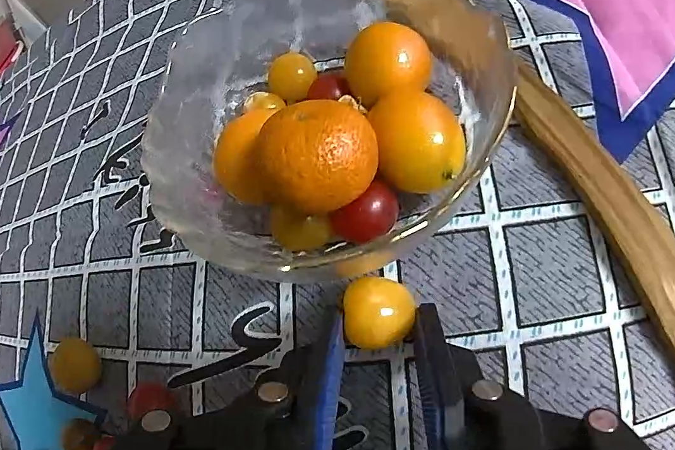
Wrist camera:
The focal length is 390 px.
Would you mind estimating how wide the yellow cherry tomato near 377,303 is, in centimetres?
The estimated width of the yellow cherry tomato near 377,303 is 2.2 centimeters.
